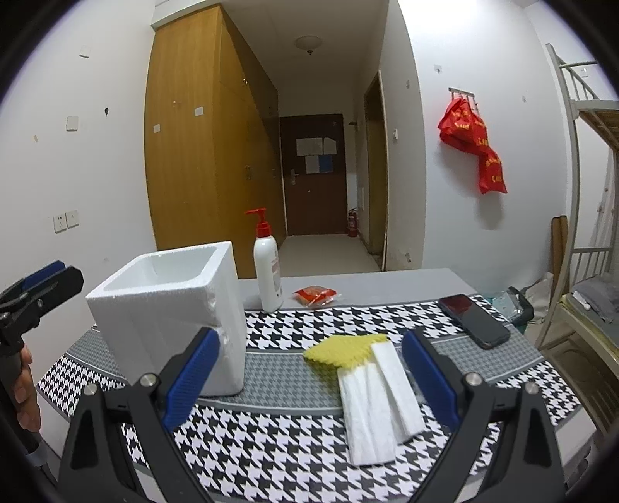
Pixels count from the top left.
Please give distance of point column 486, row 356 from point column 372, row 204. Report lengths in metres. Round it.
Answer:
2.68 m
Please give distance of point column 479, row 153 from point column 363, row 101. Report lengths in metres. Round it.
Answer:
2.05 m
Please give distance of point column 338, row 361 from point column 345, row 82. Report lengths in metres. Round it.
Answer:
4.09 m
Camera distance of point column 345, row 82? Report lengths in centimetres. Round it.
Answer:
296 cm
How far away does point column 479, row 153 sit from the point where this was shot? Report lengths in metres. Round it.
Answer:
1.02 m
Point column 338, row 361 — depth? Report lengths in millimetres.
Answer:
257 mm
